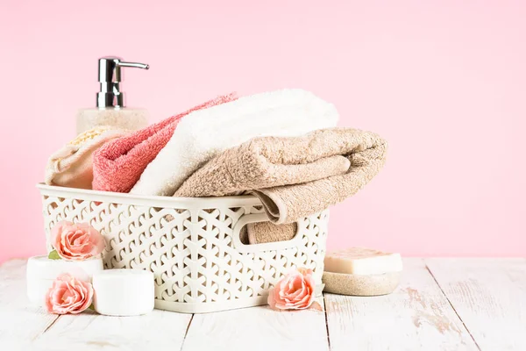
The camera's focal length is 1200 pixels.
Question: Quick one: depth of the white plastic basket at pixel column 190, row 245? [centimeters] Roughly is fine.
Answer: 121 centimeters

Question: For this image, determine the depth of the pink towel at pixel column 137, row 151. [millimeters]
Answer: 1233 millimeters

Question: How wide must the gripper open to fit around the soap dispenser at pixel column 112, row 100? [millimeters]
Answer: 81 millimeters

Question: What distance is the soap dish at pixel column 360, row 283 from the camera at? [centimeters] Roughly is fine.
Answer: 132 centimeters

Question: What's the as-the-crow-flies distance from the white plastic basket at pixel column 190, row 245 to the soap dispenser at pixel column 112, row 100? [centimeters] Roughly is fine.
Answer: 32 centimeters

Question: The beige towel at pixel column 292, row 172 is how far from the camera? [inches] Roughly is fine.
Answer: 46 inches

